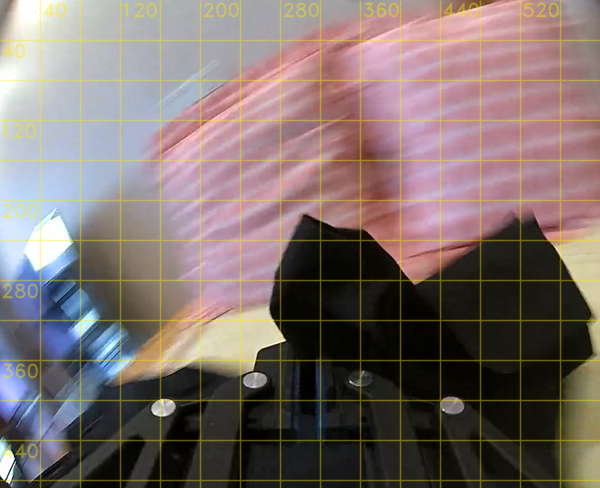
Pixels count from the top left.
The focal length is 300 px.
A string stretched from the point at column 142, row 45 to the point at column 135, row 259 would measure 69.3 cm.
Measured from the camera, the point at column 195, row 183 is 59.7 cm away.
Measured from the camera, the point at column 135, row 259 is 92.0 cm away.
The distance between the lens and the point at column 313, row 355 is 9.3 cm.
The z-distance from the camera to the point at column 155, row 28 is 54.5 cm.
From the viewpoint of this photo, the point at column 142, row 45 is 57.2 cm away.
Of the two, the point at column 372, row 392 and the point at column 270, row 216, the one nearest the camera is the point at column 372, row 392.
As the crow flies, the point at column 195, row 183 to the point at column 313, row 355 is 57.7 cm.
